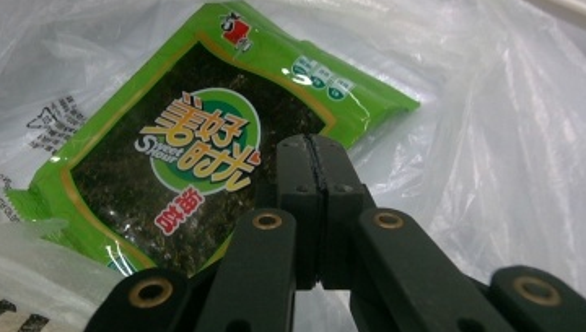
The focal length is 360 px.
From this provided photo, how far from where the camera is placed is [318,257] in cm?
8.3

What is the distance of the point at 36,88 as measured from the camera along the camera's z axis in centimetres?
19.3

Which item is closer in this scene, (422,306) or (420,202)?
(422,306)

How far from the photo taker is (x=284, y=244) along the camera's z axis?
0.064 metres

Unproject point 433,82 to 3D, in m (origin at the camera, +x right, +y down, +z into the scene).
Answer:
(0.065, -0.039, 0.163)

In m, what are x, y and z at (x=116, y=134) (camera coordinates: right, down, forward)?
(-0.081, -0.015, 0.160)

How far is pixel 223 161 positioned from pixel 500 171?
11.3 cm

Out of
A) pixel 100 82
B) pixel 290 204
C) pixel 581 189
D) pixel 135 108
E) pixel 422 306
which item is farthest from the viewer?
pixel 100 82

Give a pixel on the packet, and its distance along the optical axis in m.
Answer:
(188,155), 0.152 m

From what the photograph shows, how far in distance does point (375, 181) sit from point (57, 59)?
188 mm

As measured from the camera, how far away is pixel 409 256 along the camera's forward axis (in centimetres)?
6.2

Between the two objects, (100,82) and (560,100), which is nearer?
(560,100)

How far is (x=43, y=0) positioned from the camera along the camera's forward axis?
0.201 meters

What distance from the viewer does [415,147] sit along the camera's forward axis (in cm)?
15.2

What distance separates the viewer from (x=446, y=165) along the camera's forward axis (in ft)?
0.486

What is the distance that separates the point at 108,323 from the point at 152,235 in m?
0.096

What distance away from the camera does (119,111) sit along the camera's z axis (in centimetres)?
16.3

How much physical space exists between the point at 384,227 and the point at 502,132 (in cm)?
11.1
